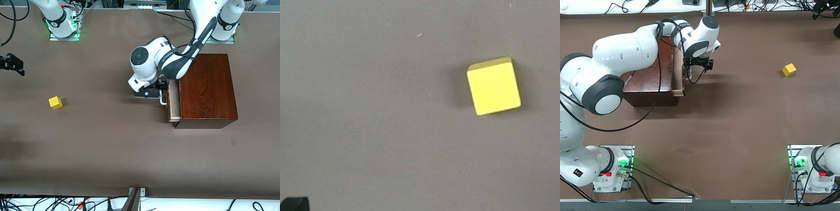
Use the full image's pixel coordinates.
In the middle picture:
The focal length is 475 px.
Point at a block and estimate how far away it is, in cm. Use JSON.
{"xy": [493, 86], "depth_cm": 51.0}
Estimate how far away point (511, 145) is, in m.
0.564
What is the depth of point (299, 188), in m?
0.581
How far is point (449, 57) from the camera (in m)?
0.557
